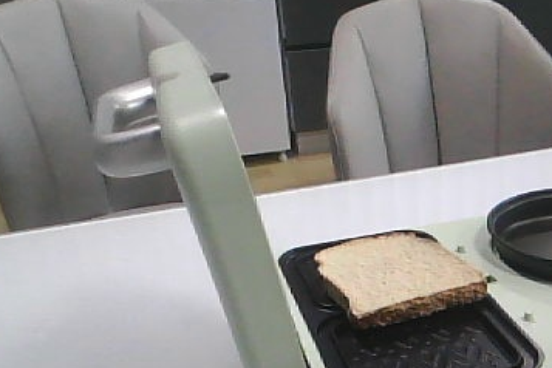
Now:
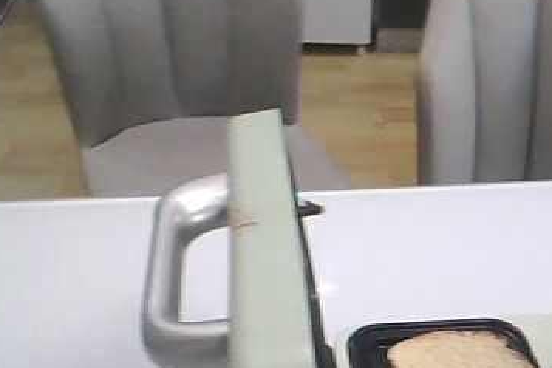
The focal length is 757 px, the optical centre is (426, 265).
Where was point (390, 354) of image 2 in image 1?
[316, 257]
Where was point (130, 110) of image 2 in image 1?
[66, 207]
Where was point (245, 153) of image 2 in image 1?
[160, 56]
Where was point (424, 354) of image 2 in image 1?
[346, 253]
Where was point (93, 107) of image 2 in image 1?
[30, 206]
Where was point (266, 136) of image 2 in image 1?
[177, 48]
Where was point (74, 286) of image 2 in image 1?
[31, 281]
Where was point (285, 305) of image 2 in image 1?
[198, 95]
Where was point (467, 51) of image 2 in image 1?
[369, 94]
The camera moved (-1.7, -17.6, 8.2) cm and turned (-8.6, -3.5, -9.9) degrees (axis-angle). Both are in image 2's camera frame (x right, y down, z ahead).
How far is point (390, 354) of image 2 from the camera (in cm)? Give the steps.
Match in image 1: (316, 257)
Lens distortion: small
Without the rotation = (316, 257) rotated by (8.6, 3.5, 9.9) degrees = (374, 128)
Shift in y = 128 - 354 = -226 px
Pixels from centre = 128 - 265 = -137 px
Depth = (focal length * move down - pixels from centre * move ahead) / shift = (757 * (-17.6) - (-137) * 8.2) / (-226) = (-13323.2 - (-1123.4)) / (-226) = -12199.8 / (-226) = 54.0 cm
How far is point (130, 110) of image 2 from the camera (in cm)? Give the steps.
Match in image 1: (66, 207)
Lens distortion: small
Without the rotation = (66, 207) rotated by (8.6, 3.5, 9.9) degrees = (137, 36)
Shift in y = 36 - 110 = -74 px
Pixels from centre = 36 - 265 = -229 px
Depth = (focal length * move down - pixels from centre * move ahead) / shift = (757 * (-17.6) - (-229) * 8.2) / (-74) = (-13323.2 - (-1877.8)) / (-74) = -11445.4 / (-74) = 154.7 cm
